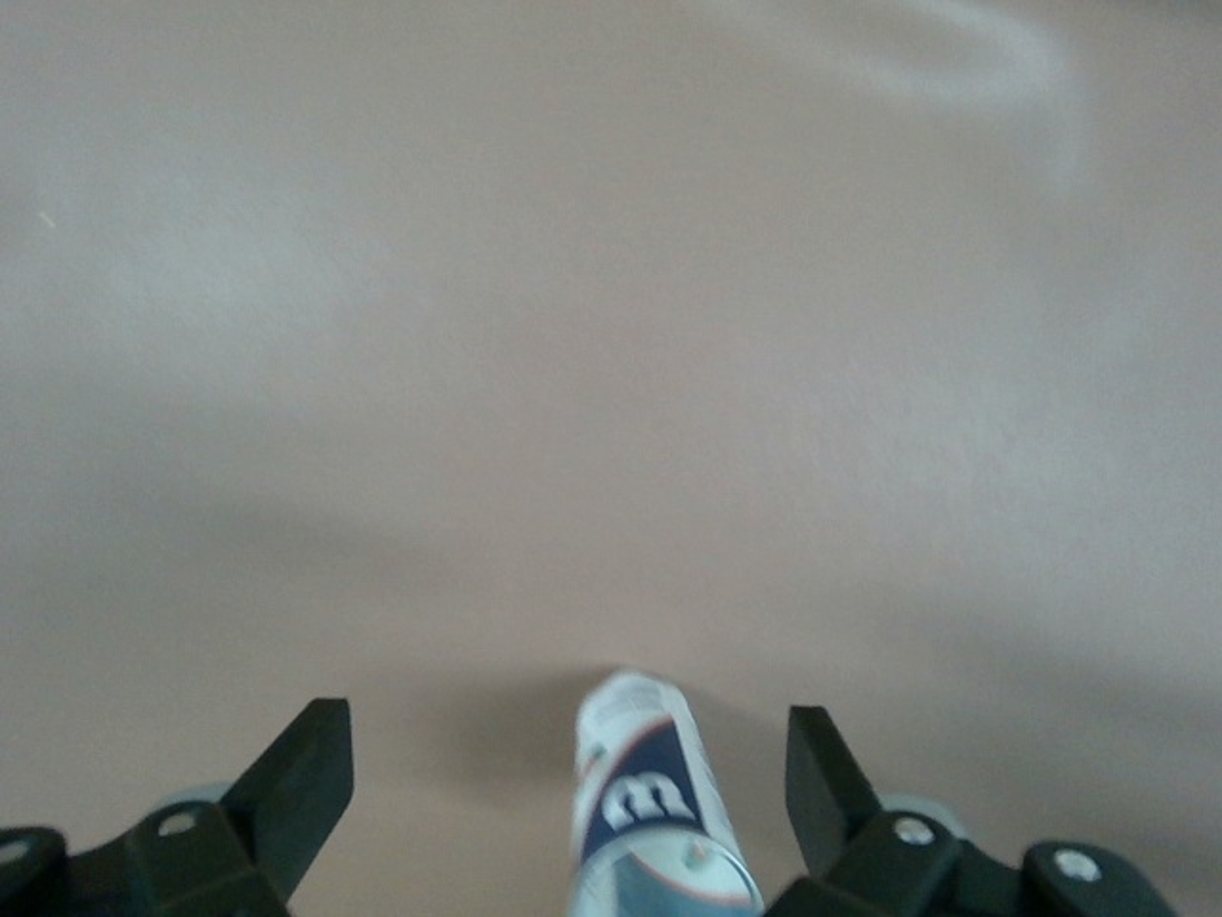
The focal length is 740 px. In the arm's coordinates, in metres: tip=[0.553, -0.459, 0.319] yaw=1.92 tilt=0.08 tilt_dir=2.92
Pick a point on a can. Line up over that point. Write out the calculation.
Can: at (655, 849)
Going straight down, the gripper lands at: (582, 550)
Error right in the image ~ 0.029 m
Error up in the image ~ -0.090 m
Image right, in the arm's axes = (cos(yaw), sin(yaw)) = (cos(1.92), sin(1.92)) = (-0.342, 0.940)
Image up, in the arm's axes = (-sin(yaw), cos(yaw)) = (-0.940, -0.342)
Move = error right * image right + error up * image up = 0.029 * (-0.342, 0.940) + (-0.090) * (-0.940, -0.342) = (0.075, 0.058) m
New position = tip + move = (0.553, -0.459) + (0.075, 0.058) = (0.628, -0.401) m
Length of the move = sqrt(0.075**2 + 0.058**2) = 0.095 m
Lined up before the move (within 0.02 m)? 0.095 >= 0.02, so no
